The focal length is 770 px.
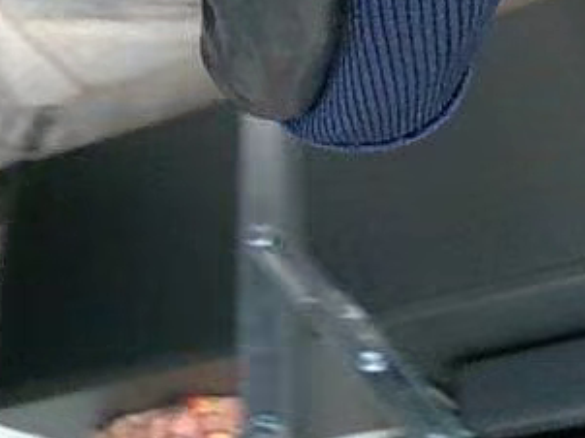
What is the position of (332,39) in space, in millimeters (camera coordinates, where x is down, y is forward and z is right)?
(-16, 70, 4)

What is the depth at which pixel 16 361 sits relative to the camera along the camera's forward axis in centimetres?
88.3

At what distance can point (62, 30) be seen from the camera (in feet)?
3.564

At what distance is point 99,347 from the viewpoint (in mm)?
848

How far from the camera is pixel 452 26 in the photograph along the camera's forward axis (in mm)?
66

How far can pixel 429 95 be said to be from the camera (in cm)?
7.8

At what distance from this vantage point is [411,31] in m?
0.067

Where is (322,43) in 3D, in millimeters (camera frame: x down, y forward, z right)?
(-16, 70, 3)

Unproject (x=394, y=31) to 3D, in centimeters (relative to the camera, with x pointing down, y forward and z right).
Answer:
(-1.7, 6.7, 0.9)

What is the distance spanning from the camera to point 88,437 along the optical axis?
97.9 centimetres

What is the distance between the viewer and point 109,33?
1099mm

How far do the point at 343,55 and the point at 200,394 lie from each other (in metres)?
0.835

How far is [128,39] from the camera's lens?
43.84 inches
